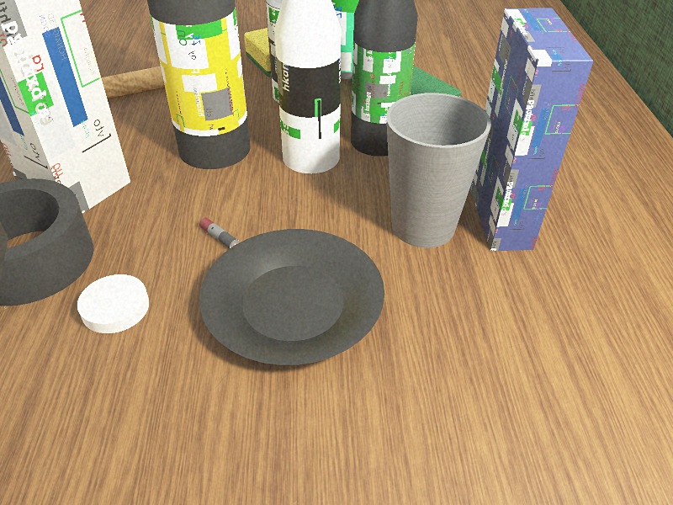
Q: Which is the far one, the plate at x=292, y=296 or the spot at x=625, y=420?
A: the plate at x=292, y=296
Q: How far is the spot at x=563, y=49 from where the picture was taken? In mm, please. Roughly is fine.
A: 421 millimeters
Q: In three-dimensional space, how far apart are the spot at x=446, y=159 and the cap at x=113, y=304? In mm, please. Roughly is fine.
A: 280 millimeters
